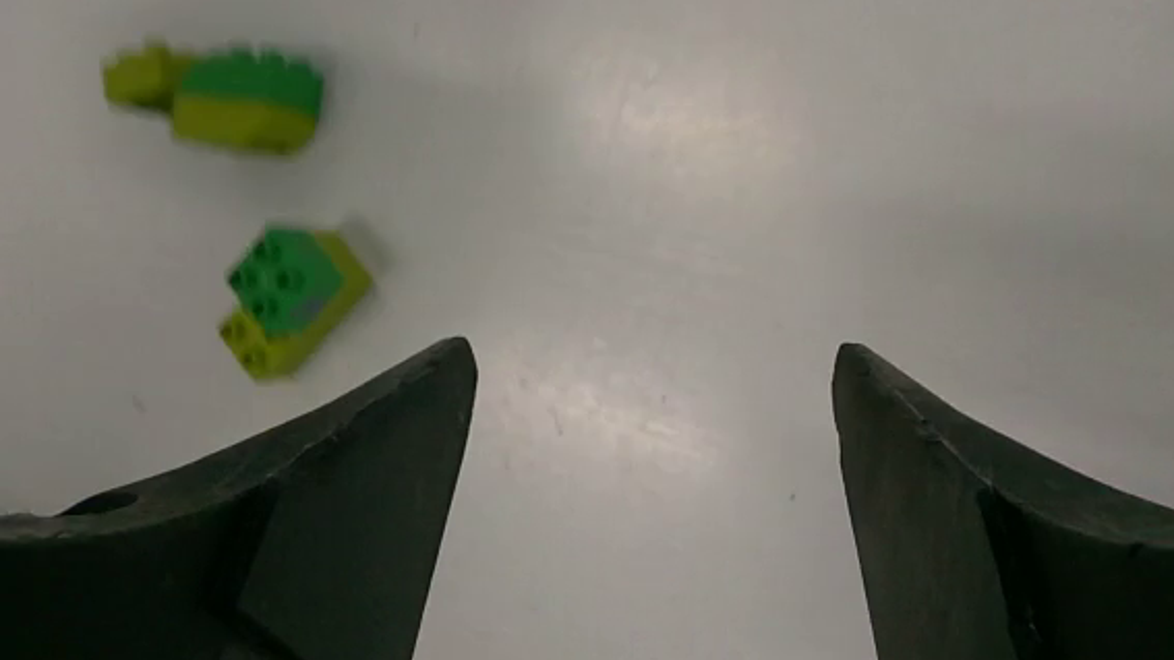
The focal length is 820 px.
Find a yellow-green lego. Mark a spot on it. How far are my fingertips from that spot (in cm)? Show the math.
Where the fingertips would meet: pixel (649, 360), depth ≈ 14.9 cm
Yellow-green lego: pixel (139, 77), depth ≈ 34.5 cm
Forward = object depth − fingertip depth = 34.5 − 14.9 = 19.6 cm
Right of the fingertips ≈ -22.6 cm
Down from the fingertips ≈ -9.6 cm
Distance = √(forward² + right² + down²) = √(19.6² + (-22.6)² + (-9.6)²) = 31.4 cm
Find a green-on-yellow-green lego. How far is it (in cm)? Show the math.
Pixel: (274, 344)
Opposite edges: (235, 352), (339, 237)
Span in the image = √((339 − 235)² + (352 − 237)²) = 155 px
True span ≈ 6.6 cm
Depth = focal length × true span ÷ span in the image = 820 × 6.6 ÷ 155 = 34.9 cm
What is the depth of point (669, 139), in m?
0.311
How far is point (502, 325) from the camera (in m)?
0.329
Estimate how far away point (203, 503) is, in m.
0.073
